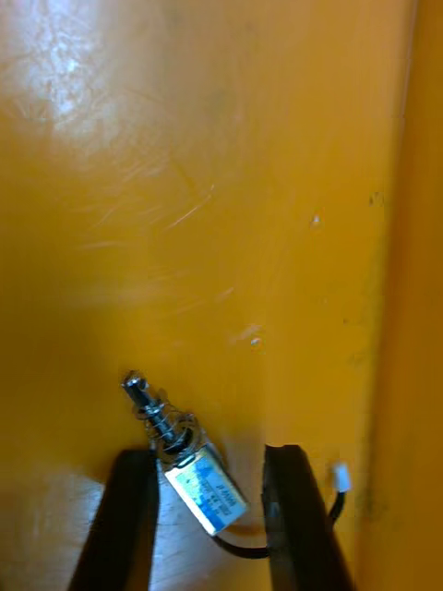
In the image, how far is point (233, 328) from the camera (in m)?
0.10

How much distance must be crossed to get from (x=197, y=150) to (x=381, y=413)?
0.11m

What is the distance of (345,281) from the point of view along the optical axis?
4.56 inches

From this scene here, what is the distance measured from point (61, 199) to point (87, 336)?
0.109ft

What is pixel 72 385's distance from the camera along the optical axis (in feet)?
0.30

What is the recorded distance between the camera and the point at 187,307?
0.10 m

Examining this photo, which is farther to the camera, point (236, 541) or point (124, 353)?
point (236, 541)

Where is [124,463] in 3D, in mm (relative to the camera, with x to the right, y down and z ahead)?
(-24, 48, 97)

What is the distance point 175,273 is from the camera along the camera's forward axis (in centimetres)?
9.5

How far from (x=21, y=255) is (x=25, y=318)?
15 millimetres

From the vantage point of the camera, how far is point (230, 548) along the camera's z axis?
0.12 m

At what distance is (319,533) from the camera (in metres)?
0.07

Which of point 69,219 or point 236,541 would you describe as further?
point 236,541

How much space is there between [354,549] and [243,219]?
0.472 ft

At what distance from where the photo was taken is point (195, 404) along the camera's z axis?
10.5cm

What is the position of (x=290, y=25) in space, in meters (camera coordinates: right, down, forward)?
(0.020, -0.067, 0.092)

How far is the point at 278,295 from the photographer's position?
0.11 m

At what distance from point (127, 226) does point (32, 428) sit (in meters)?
0.06

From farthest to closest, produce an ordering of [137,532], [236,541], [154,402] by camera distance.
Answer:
[236,541]
[154,402]
[137,532]

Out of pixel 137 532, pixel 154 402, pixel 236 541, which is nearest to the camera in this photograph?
pixel 137 532

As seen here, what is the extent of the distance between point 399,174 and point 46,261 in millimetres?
107

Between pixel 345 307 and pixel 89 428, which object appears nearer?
pixel 89 428

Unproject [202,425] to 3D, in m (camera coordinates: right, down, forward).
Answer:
(-0.003, 0.041, 0.108)
